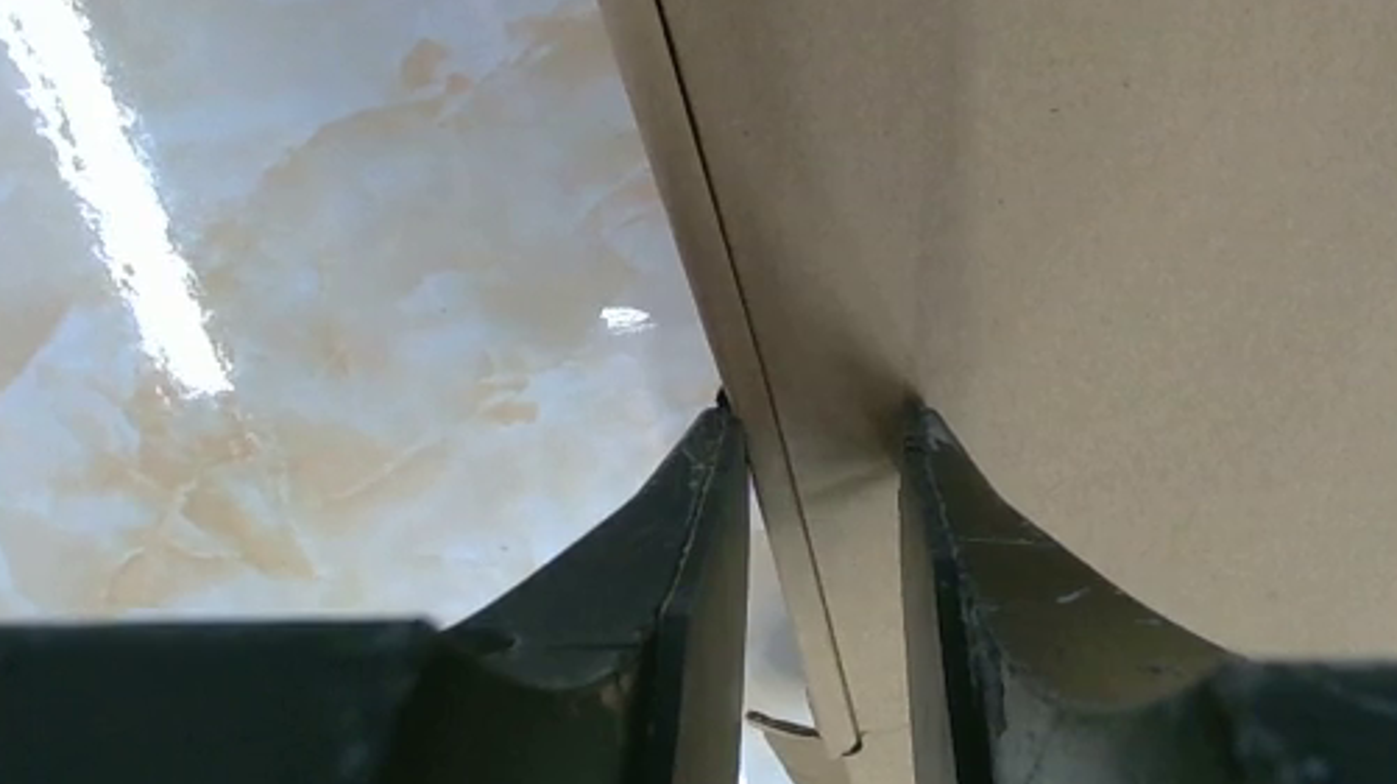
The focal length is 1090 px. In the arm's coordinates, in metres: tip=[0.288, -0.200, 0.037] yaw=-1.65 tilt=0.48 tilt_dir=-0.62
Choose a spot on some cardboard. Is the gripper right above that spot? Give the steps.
Cardboard: pixel (1208, 115)
Where the gripper would land: (829, 437)
Gap right in the image ≈ 0.050 m
Gap up in the image ≈ 0.042 m
Image right, in the arm's axes = (cos(yaw), sin(yaw)) = (cos(-1.65), sin(-1.65)) = (-0.079, -0.997)
Image up, in the arm's axes = (-sin(yaw), cos(yaw)) = (0.997, -0.079)
Move = gap right · image right + gap up · image up = 0.050 · (-0.079, -0.997) + 0.042 · (0.997, -0.079) = (0.038, -0.053) m
Goal = tip + move = (0.288, -0.200) + (0.038, -0.053) = (0.326, -0.253) m
Length of the move = √(0.038² + (-0.053)²) = 0.065 m
Lined up (within 0.02 m)? 0.065 ≥ 0.02, so no
